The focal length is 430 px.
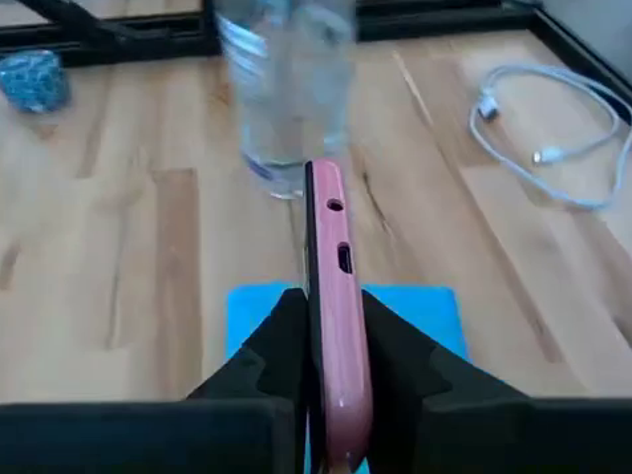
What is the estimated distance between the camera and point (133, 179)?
1.163 feet

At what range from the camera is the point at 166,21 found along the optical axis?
1.626ft

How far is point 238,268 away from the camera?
0.991 feet

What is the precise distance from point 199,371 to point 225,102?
27.5 cm

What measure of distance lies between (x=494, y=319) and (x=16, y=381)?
0.976 feet

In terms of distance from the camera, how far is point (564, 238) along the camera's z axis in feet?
1.086

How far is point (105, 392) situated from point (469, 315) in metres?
0.230

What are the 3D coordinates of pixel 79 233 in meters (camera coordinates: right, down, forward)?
(-0.180, -0.003, 0.317)

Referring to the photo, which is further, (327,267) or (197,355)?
(197,355)

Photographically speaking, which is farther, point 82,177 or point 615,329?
point 82,177

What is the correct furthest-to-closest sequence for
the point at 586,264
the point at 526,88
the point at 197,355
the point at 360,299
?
the point at 526,88
the point at 586,264
the point at 197,355
the point at 360,299

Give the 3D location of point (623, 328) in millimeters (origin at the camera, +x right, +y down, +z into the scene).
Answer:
(196, 59, 285)

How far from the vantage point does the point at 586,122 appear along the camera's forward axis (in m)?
0.422

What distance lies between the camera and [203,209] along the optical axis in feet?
1.105

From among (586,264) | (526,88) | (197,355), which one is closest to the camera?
(197,355)

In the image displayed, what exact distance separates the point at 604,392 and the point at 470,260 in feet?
0.357

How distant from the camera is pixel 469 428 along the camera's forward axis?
1.88 inches

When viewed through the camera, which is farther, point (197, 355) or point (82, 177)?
point (82, 177)

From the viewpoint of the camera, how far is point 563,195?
35.8 cm

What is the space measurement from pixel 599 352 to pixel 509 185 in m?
0.147

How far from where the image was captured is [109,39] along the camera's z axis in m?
0.453

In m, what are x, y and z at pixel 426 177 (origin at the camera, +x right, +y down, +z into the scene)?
(0.093, -0.050, 0.368)

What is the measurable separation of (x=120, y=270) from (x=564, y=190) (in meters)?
0.353
